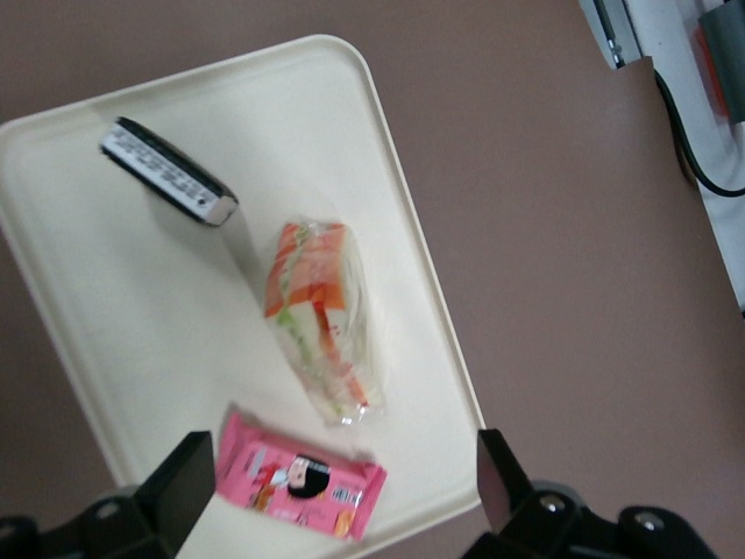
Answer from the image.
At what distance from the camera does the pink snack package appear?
About 30.7 cm.

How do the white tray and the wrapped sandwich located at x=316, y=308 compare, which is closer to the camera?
The wrapped sandwich.

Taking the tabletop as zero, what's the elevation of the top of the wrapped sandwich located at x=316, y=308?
About 11.0 cm.

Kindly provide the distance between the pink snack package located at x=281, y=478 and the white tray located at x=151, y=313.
About 14.7 cm.

